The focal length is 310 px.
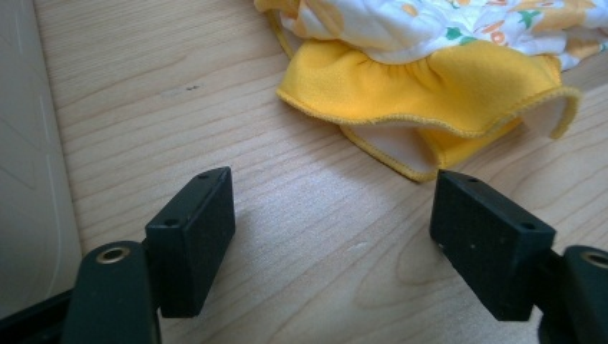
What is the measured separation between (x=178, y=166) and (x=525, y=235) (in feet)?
0.353

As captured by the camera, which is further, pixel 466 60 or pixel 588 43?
pixel 588 43

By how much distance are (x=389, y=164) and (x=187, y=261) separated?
80 millimetres

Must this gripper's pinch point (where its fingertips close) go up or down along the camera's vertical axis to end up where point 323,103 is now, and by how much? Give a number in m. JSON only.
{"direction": "up", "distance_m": 0.032}

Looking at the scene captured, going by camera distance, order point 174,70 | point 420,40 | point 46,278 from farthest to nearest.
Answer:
point 174,70 → point 420,40 → point 46,278

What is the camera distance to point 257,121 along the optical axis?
128 millimetres

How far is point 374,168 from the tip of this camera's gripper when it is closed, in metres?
0.020

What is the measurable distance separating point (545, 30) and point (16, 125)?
18.5cm

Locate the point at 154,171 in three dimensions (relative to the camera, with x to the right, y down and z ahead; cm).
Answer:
(-5.6, 0.0, 11.6)

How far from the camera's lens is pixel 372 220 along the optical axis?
10.7 cm

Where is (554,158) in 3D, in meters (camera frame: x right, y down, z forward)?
(0.098, -0.005, 0.121)

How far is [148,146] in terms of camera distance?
0.121 metres

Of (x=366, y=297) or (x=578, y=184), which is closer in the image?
(x=366, y=297)

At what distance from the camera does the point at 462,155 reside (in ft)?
0.362

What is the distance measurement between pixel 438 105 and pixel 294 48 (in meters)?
0.071

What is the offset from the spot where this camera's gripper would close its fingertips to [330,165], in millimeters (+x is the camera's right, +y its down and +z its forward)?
(0, -10, 4)

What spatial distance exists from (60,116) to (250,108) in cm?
7.8

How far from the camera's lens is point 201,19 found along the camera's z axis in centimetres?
16.0

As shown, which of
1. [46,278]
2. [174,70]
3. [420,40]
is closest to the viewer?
[46,278]

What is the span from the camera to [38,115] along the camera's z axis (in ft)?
0.358

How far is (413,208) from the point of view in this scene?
0.359ft

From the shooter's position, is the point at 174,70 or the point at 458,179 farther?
the point at 174,70

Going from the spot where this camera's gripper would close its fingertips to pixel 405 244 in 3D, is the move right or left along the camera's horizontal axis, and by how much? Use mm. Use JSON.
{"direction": "right", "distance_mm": 24}

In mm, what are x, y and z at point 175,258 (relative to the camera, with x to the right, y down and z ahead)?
(-26, 18, 63)

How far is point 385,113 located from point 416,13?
3.6 centimetres

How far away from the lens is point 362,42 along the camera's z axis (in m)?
0.111

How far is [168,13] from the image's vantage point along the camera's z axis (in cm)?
16.2
